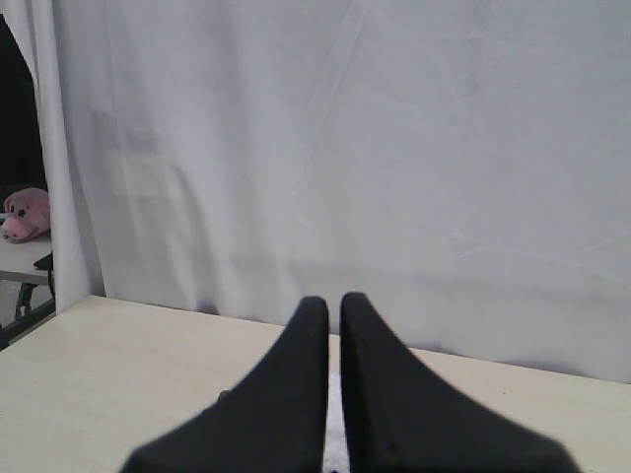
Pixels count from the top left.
camera depth of the spot at (518, 213): 24.6 inches
the pink plush depth from viewpoint: 49.3 inches
